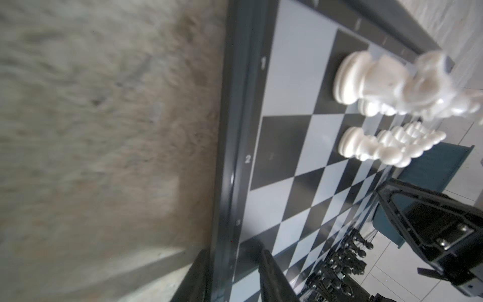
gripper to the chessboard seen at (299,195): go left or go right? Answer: I'm going with right.
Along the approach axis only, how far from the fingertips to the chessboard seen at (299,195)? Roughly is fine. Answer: Close to 0.02 m.
